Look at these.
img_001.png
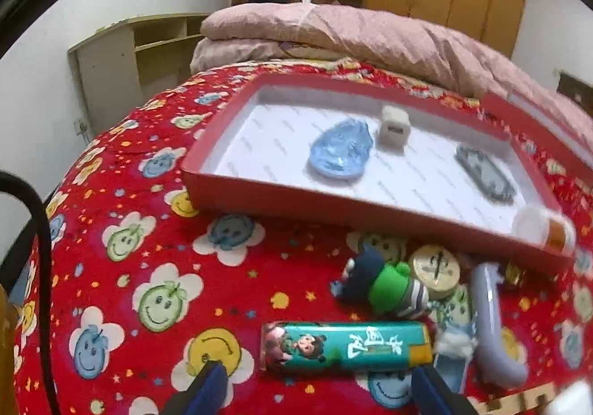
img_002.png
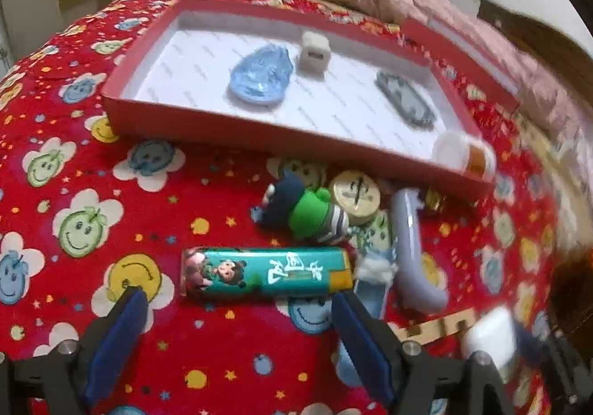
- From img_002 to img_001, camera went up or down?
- Up.
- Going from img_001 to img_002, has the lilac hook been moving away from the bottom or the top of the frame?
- The bottom.
